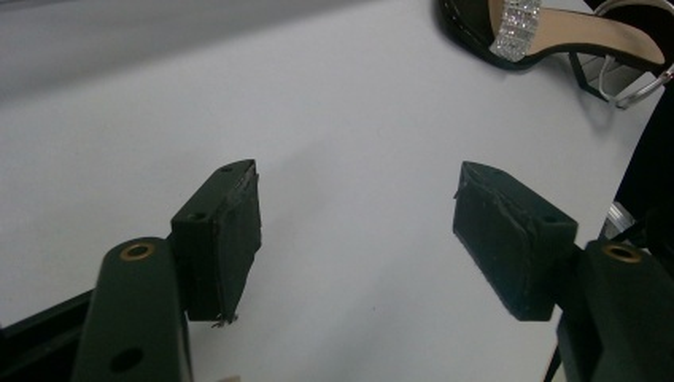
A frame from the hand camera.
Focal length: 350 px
Give me the depth of the spot at pixel (312, 366). A rough figure will do.
Answer: 132 mm
Estimate how far from the lens the spot at pixel (140, 124) is. A rough figure will do.
Answer: 142 mm
For this image, is the camera closer to the spot at pixel (210, 91) or not, when compared with the spot at pixel (458, 34)?
Answer: yes
